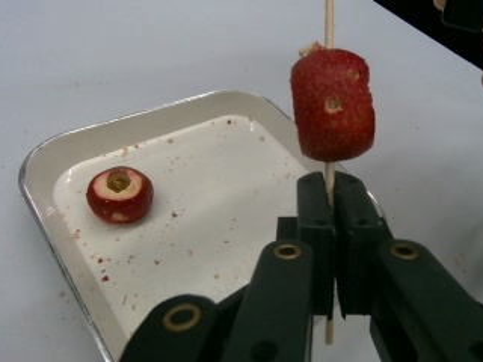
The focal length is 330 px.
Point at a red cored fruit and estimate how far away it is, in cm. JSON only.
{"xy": [119, 187], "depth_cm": 16.5}
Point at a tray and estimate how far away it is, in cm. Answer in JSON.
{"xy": [212, 145], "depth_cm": 21.5}
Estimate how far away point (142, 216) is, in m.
0.17
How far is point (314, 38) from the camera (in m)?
0.36
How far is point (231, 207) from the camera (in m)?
0.19
